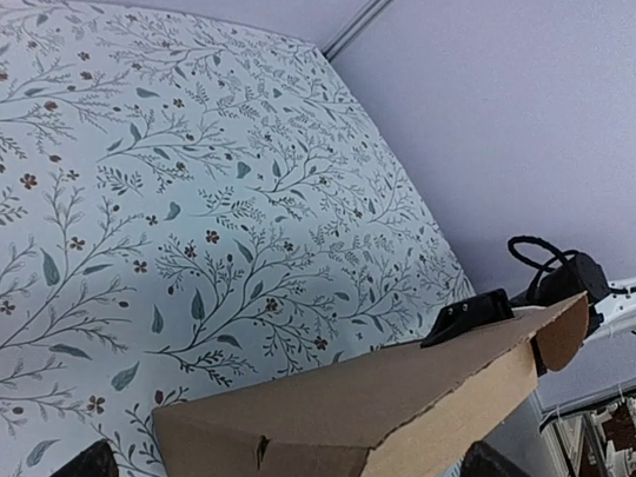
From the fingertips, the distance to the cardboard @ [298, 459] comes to 4.5 centimetres.
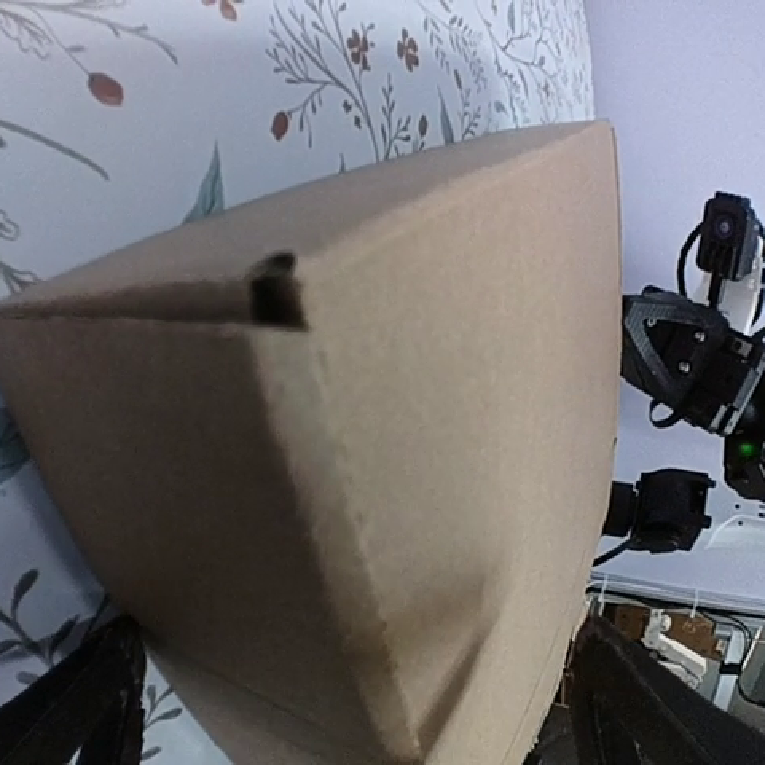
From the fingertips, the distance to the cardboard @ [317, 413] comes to 6.9 centimetres.
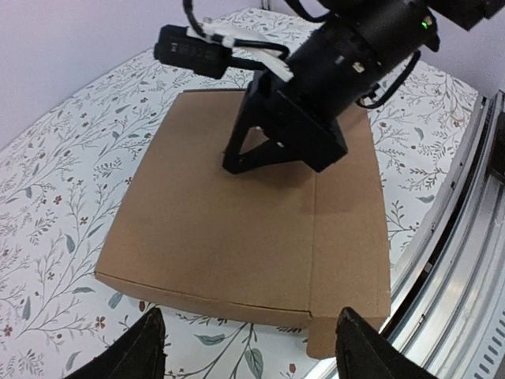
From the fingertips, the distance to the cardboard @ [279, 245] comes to 11.0 centimetres.
